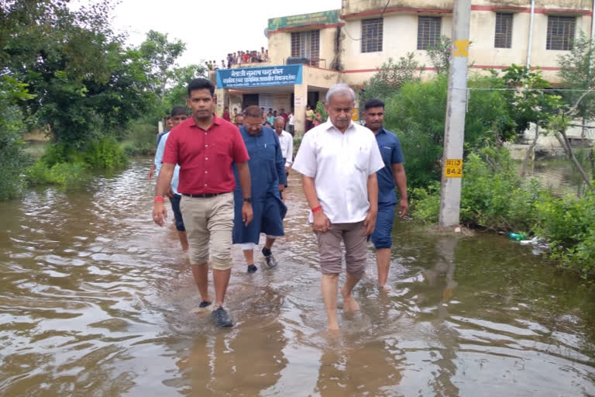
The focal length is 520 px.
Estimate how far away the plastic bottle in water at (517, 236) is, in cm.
739.5
